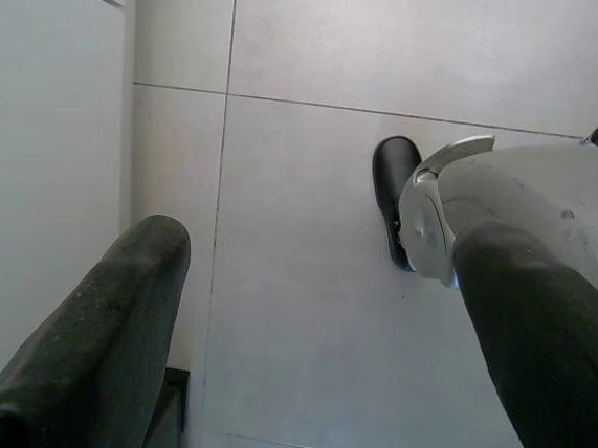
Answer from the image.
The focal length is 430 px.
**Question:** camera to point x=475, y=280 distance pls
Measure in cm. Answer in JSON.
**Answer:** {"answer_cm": 9.1}

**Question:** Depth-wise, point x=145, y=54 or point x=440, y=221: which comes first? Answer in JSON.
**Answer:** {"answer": "point x=440, y=221"}

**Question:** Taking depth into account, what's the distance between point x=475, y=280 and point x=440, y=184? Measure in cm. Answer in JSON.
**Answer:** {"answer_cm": 19.8}

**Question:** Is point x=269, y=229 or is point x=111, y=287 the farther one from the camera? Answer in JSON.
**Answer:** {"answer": "point x=269, y=229"}

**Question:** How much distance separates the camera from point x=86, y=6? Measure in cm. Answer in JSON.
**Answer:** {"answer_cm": 43.1}

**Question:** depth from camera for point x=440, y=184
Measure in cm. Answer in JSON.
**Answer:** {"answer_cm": 27.7}

